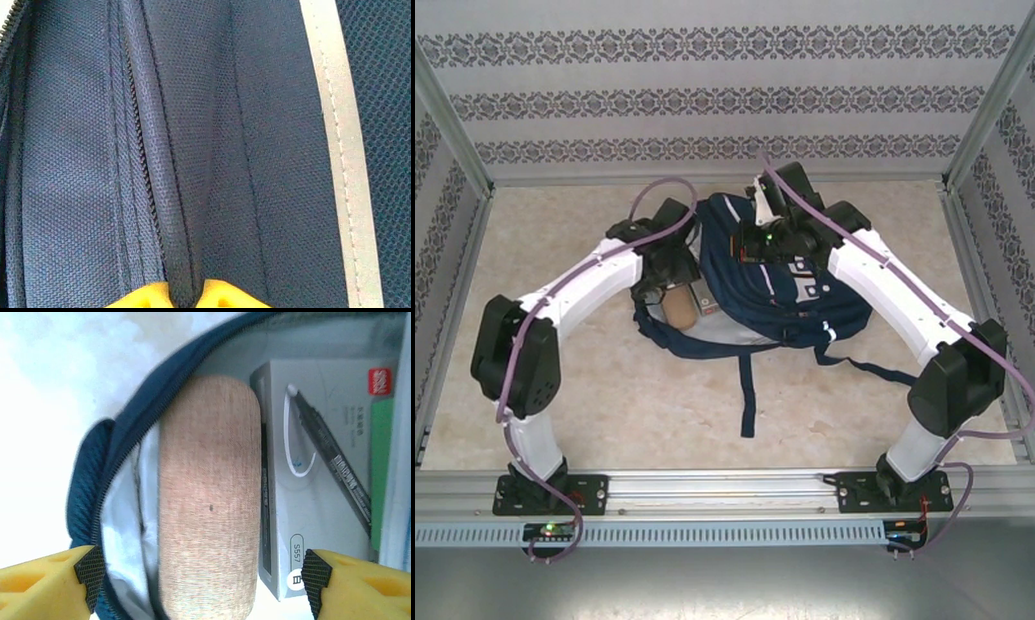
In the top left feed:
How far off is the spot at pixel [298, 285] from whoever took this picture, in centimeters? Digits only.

11

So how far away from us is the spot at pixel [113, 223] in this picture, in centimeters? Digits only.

10

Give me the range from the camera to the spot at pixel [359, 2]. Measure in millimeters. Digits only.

115

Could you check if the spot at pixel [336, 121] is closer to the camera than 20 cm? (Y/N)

Y

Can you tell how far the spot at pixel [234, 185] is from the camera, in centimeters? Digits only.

12

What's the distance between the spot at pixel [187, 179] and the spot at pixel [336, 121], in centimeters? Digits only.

5

